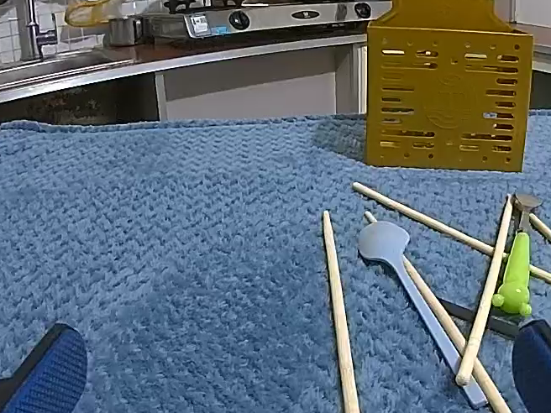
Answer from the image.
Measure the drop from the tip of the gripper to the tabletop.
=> The tool tip's height over the tabletop is 9.0 centimeters.
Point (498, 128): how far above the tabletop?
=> Measured up from the tabletop, point (498, 128) is at 3.8 centimeters.
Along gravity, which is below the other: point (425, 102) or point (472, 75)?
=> Of point (425, 102) and point (472, 75), point (425, 102) is lower.
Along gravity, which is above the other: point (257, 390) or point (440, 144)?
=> The one that's higher is point (440, 144).
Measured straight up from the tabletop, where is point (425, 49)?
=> Point (425, 49) is 10.7 centimeters above the tabletop.
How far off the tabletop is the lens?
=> The lens's height over the tabletop is 17.4 centimeters.
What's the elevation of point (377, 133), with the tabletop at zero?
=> Measured up from the tabletop, point (377, 133) is at 2.9 centimeters.
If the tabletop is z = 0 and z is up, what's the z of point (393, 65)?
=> Relative to the tabletop, the height of point (393, 65) is 9.2 centimeters.
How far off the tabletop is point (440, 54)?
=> Relative to the tabletop, the height of point (440, 54) is 10.3 centimeters.
